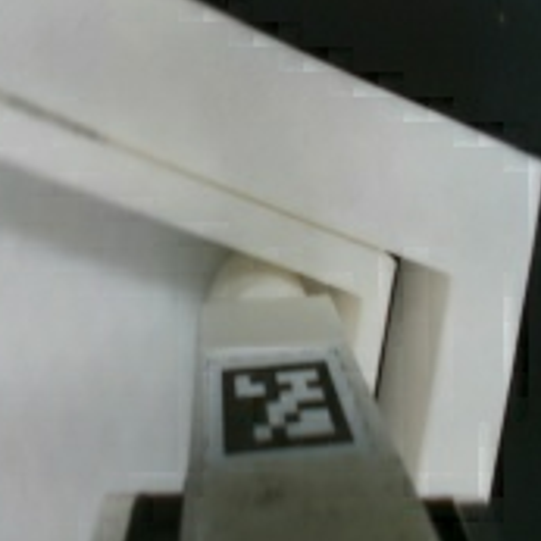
Which one's further back, the spot at pixel (192, 351) or the spot at pixel (186, 207)?
(A) the spot at pixel (192, 351)
(B) the spot at pixel (186, 207)

(A)

Which one's further back, the spot at pixel (501, 139) or the spot at pixel (379, 248)?
(A) the spot at pixel (501, 139)
(B) the spot at pixel (379, 248)

(A)

Where along the depth axis is the spot at pixel (464, 186), counting from the camera?
(A) 12 cm
(B) 6 cm

(A)

From this vantage point, how far off is the spot at pixel (476, 161)?
(A) 12 cm
(B) 22 cm

(A)

What's the distance from my viewpoint to the spot at pixel (455, 392)?
(A) 36 cm
(B) 21 cm
(C) 61 cm
(D) 12 cm

(D)

